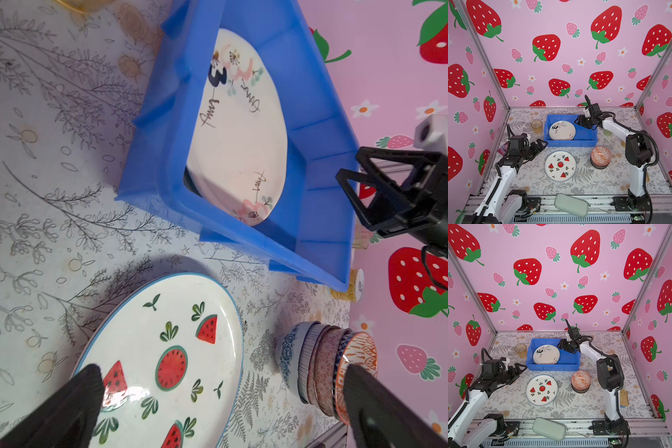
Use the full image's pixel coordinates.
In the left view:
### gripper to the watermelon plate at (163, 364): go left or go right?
I'd say left.

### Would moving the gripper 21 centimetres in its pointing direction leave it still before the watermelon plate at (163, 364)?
no

